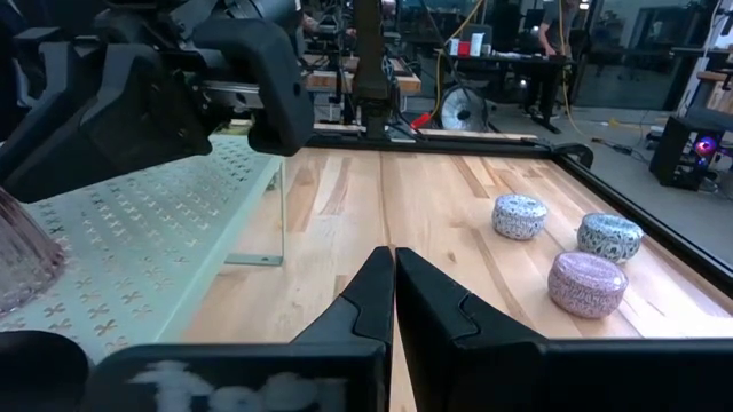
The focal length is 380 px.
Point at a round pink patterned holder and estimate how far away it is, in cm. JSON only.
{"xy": [586, 280], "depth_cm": 32.8}
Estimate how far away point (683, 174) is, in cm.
281.3
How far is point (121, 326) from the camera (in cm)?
13.1
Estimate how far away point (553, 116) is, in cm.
468.4
